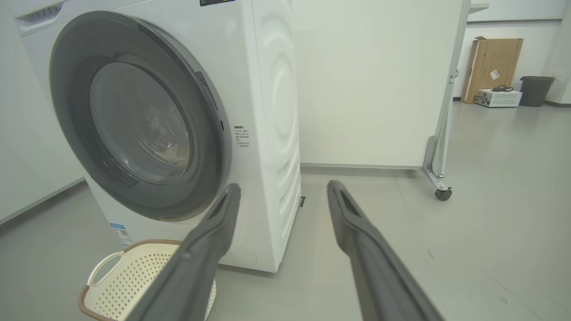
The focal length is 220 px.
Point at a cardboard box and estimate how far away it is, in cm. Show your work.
Pixel: (494, 55)
Opposite edges: (468, 65), (513, 75)
Size in pixels = √((513 - 468)² + (75 - 65)²) = 46 px
Actual size ≈ 48.5 cm
Distance from the camera = focal length × actual size / size in pixels = 220 × 48.5 / 46 = 232.0 cm
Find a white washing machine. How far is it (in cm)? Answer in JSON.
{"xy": [165, 72], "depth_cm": 42.3}
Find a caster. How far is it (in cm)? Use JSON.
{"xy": [443, 195], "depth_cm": 94.3}
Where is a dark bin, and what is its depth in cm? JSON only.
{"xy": [532, 87], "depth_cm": 236.4}
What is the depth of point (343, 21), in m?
0.895
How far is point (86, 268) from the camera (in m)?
0.749
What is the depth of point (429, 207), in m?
0.916
